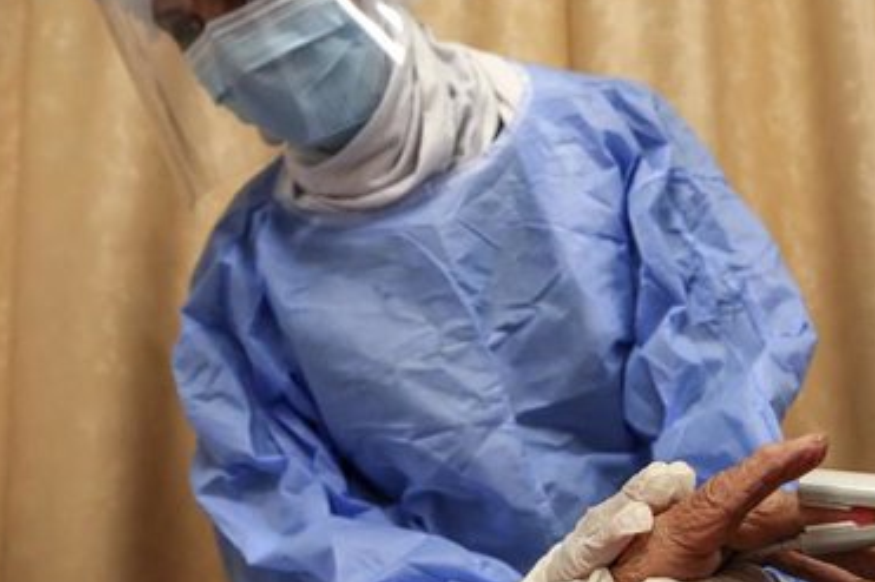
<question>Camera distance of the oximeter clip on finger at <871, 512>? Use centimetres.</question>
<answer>63.2</answer>
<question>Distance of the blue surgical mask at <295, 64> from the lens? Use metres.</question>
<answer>0.895</answer>
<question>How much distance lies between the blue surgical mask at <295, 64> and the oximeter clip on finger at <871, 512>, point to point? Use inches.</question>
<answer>20.4</answer>
